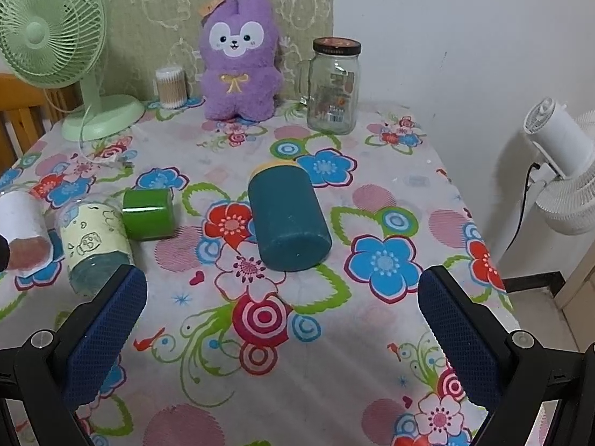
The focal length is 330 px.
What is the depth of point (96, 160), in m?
0.460
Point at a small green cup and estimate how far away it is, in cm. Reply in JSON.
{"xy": [147, 214], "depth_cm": 30.5}
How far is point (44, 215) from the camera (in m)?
0.350
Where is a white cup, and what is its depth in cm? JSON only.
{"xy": [18, 222], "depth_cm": 25.4}
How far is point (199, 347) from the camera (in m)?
0.231
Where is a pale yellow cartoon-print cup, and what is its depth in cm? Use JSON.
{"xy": [93, 244], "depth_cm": 24.0}
